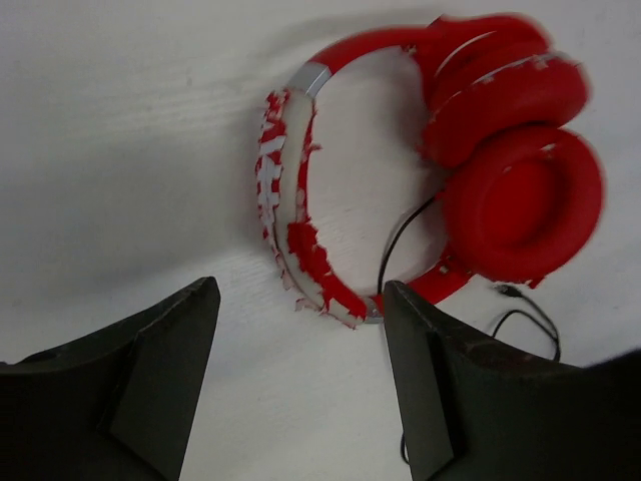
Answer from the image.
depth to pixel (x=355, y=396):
27.8 centimetres
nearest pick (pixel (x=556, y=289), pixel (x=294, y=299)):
pixel (x=294, y=299)
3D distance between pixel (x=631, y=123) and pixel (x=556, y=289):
14.7 centimetres
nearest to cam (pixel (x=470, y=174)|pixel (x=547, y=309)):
pixel (x=470, y=174)
